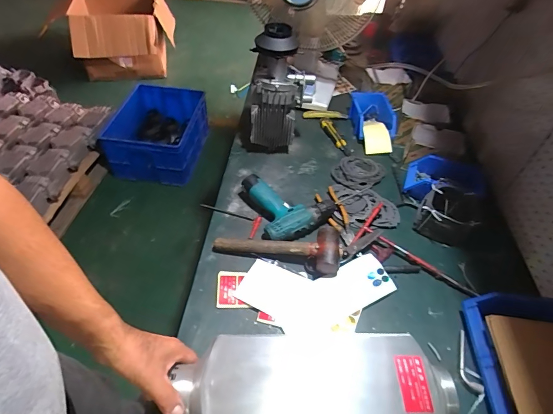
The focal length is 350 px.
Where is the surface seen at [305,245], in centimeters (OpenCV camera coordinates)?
(6.3, 8.4, 75.8)

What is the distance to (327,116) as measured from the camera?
116.6cm

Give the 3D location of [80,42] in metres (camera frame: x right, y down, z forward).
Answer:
(-1.262, -1.060, 2.261)

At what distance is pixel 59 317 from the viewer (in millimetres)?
399

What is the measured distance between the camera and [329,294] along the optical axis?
0.723 m

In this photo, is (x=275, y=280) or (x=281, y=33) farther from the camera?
(x=281, y=33)

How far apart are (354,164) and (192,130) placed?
108.9cm

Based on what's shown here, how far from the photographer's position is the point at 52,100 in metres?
2.022

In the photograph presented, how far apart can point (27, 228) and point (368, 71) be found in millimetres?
1147

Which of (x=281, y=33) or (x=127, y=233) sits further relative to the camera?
(x=127, y=233)

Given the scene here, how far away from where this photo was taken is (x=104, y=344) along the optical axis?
1.386 feet

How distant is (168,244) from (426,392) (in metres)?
1.397

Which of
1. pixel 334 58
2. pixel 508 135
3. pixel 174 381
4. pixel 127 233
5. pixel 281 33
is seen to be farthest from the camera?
pixel 127 233

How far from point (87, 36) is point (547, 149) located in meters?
2.540

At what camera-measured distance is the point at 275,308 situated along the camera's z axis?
2.308 feet

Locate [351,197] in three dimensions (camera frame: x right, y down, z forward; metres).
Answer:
(0.197, -0.026, 0.925)

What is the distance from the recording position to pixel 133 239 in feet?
5.541

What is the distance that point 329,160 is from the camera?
105.5cm

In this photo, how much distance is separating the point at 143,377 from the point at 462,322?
612 millimetres

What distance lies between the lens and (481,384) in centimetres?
61.9

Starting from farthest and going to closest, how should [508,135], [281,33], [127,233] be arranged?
[127,233]
[508,135]
[281,33]

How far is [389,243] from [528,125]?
480mm

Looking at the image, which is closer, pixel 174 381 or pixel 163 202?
pixel 174 381
